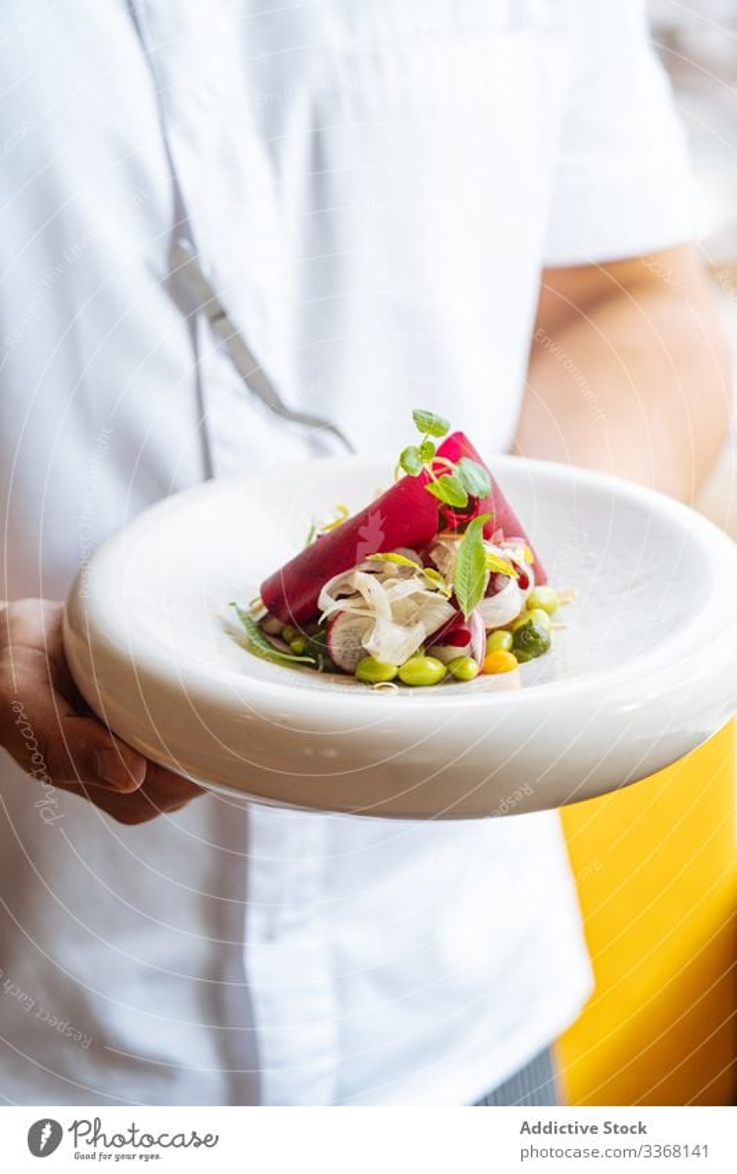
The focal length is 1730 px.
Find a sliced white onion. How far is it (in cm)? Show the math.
Position in the image: (387, 610)
Edges: (322, 588), (440, 627)
Size in pixels = √((440 − 322)² + (627 − 588)²) = 124 px
Physical size ≈ 4.8 cm
Depth = focal length × physical size ÷ size in pixels = 1730 × 4.8 ÷ 124 = 67.0 cm
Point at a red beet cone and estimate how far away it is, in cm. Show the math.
Position in the image: (383, 537)
Edges: (262, 595), (497, 484)
Size in pixels = √((497 − 262)² + (595 − 484)²) = 260 px
Physical size ≈ 10.4 cm
Depth = focal length × physical size ÷ size in pixels = 1730 × 10.4 ÷ 260 = 69.2 cm
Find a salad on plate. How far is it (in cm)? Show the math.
Position in the image: (412, 581)
Edges: (249, 639), (528, 539)
Size in pixels = √((528 − 249)² + (639 − 539)²) = 296 px
Physical size ≈ 11.6 cm
Depth = focal length × physical size ÷ size in pixels = 1730 × 11.6 ÷ 296 = 67.8 cm
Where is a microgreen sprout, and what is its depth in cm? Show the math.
Position in the image: (440, 466)
Edges: (412, 412), (470, 497)
Size in pixels = √((470 − 412)² + (497 − 412)²) = 103 px
Physical size ≈ 4.0 cm
Depth = focal length × physical size ÷ size in pixels = 1730 × 4.0 ÷ 103 = 67.2 cm
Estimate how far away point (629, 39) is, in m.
0.90
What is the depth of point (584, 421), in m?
0.94
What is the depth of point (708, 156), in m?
0.94
